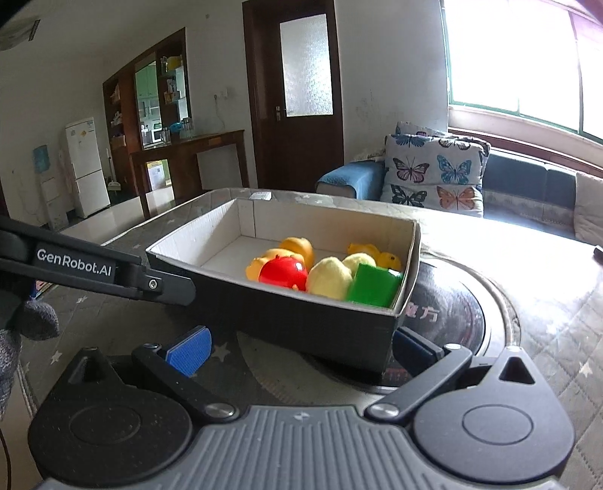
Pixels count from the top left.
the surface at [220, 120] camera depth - 2.39 m
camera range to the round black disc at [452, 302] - 0.30 m
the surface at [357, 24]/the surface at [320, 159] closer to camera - the surface at [357, 24]
